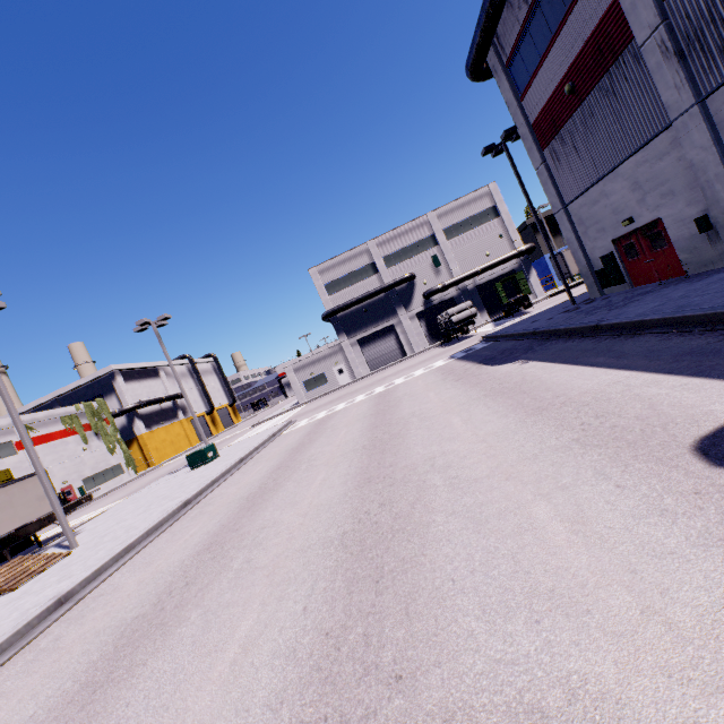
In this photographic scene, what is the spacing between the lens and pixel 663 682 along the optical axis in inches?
81.0

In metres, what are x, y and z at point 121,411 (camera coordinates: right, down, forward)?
(-33.91, 6.94, 51.06)

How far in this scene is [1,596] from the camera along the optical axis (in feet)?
35.0

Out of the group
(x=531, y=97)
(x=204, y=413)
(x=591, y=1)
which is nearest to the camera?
(x=591, y=1)

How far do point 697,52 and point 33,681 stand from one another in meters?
20.0

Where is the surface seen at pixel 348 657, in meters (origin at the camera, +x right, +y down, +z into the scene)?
(-0.12, 2.63, 3.21)

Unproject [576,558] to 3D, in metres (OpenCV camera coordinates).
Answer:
(1.89, 1.73, 3.19)

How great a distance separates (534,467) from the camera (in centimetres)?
506

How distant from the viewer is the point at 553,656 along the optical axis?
8.07 feet

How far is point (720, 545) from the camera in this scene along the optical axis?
107 inches

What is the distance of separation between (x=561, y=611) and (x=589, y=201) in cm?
1894

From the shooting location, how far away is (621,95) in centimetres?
1285

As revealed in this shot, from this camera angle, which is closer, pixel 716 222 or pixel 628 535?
pixel 628 535

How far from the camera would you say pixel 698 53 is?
10.1m

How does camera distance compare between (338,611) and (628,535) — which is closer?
(628,535)

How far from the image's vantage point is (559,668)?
2.38 m

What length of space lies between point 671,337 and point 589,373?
197 cm

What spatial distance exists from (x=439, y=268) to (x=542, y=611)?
44.5m

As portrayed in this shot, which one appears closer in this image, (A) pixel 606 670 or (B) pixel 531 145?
(A) pixel 606 670

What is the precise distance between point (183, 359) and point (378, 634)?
250ft

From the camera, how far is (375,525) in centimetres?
545

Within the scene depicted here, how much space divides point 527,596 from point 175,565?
735 cm

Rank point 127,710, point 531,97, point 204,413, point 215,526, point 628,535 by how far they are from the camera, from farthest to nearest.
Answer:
point 204,413 → point 531,97 → point 215,526 → point 127,710 → point 628,535
